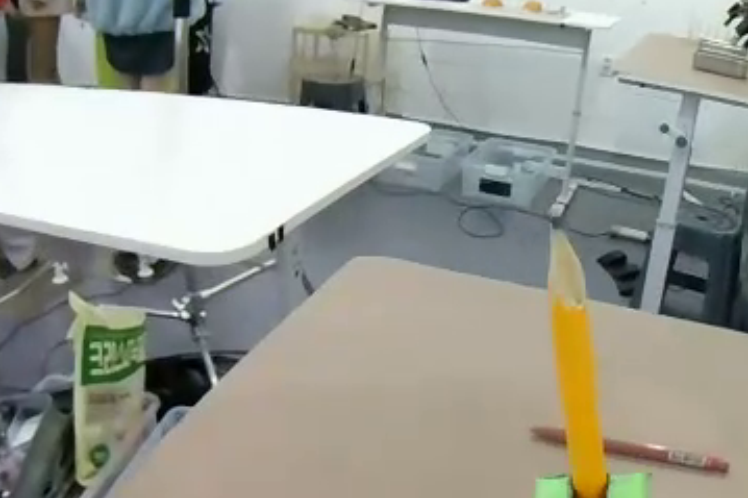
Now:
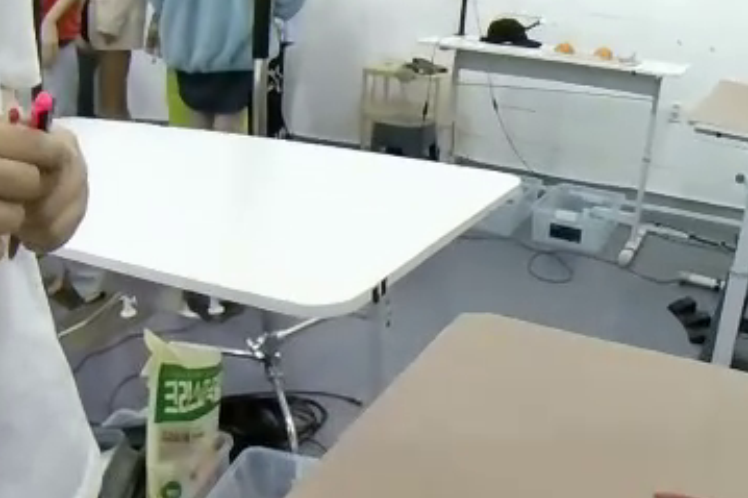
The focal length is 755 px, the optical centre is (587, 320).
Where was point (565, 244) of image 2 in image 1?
[495, 199]
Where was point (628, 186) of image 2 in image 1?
[559, 140]
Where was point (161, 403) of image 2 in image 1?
[86, 365]
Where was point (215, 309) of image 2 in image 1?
[145, 271]
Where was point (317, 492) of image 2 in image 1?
[189, 437]
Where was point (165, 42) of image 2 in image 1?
[92, 6]
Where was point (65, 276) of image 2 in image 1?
out of view
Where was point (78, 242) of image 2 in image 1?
out of view
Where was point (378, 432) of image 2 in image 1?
[260, 375]
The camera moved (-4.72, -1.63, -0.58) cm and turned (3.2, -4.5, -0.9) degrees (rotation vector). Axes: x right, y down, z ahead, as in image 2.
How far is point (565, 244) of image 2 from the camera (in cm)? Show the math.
Match in image 1: (495, 199)
Lens distortion: small
Corrected for the turn = (495, 199) rotated by (-3.2, 4.5, 0.9) degrees = (557, 242)
Parallax in x = 557 - 565 = -8 px, too small to triangulate
Depth by eye ≈ 362.3 cm
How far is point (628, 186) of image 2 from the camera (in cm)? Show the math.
Match in image 1: (559, 140)
Lens distortion: small
Corrected for the turn = (559, 140) rotated by (-3.2, 4.5, 0.9) degrees = (621, 184)
Parallax in x = 621 - 628 = -7 px, too small to triangulate
Depth by eye ≈ 422.6 cm
